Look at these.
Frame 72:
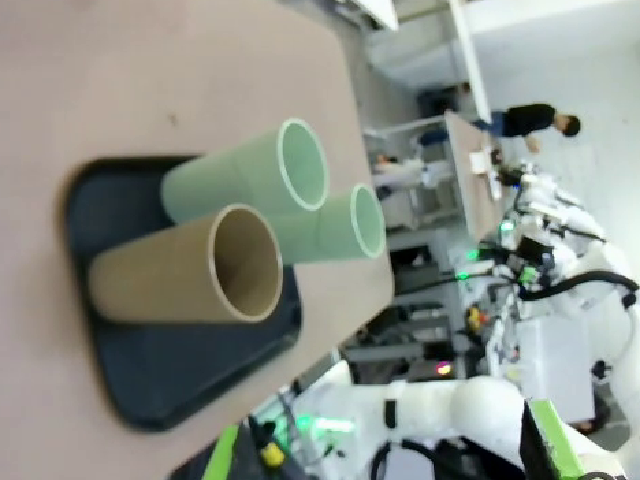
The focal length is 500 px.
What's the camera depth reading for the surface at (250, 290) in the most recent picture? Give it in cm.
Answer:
36.5 centimeters.
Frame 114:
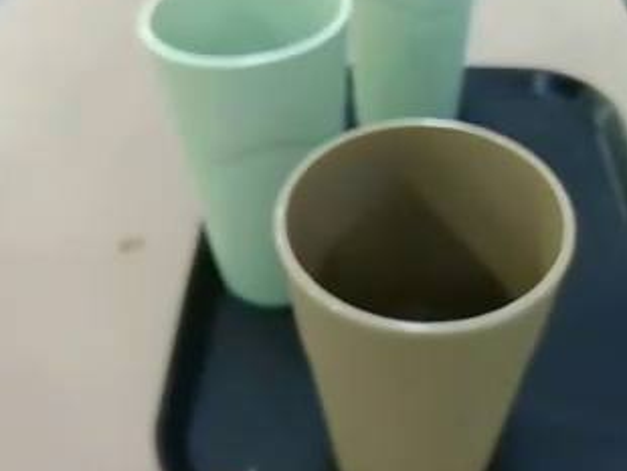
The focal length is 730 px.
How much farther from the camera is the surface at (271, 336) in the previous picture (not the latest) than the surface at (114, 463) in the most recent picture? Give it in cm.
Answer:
29.2 centimeters.
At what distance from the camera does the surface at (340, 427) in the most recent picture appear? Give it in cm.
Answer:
25.4 centimeters.
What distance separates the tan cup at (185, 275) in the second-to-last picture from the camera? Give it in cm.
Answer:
31.2 centimeters.
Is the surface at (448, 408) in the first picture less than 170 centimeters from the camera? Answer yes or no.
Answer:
Yes.
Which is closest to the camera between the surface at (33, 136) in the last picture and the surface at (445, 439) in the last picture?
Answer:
The surface at (445, 439) in the last picture.
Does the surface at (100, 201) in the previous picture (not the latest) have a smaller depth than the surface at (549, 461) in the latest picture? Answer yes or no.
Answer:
No.
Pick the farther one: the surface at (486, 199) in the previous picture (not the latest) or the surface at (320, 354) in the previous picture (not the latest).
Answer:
The surface at (486, 199) in the previous picture (not the latest).
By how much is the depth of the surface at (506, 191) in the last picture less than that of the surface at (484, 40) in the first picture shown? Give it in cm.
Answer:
338.9 centimeters.
